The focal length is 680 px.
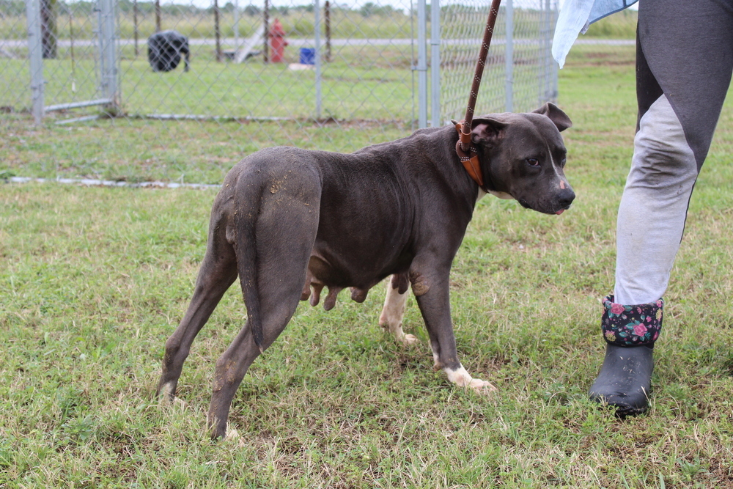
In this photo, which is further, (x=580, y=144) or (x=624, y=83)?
(x=624, y=83)

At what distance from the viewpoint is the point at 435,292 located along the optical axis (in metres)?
2.64

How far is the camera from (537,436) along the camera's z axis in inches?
90.7

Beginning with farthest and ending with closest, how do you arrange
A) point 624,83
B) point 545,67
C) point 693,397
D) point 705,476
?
1. point 624,83
2. point 545,67
3. point 693,397
4. point 705,476

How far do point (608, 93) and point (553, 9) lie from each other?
322 cm

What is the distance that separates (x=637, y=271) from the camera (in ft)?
8.24

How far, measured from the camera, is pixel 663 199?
96.4 inches

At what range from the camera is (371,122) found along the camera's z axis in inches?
340

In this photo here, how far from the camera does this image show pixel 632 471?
2082 mm

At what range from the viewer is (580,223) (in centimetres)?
450

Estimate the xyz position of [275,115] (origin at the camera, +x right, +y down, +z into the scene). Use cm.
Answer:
(-124, -177, 940)

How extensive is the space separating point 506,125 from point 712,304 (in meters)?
1.49

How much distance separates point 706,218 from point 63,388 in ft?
13.0

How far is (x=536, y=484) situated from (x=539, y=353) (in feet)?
3.07

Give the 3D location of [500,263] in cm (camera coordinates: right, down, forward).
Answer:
(77, 11, 396)

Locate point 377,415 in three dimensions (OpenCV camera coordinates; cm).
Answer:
(4, 62, 249)

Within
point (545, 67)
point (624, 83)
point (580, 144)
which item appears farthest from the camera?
point (624, 83)

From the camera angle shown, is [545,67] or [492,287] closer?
[492,287]

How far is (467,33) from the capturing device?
6820 millimetres

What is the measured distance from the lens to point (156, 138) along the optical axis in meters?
7.42

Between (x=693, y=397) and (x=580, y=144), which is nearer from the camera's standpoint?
(x=693, y=397)

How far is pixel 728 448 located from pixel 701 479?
19 centimetres

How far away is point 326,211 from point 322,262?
0.69ft
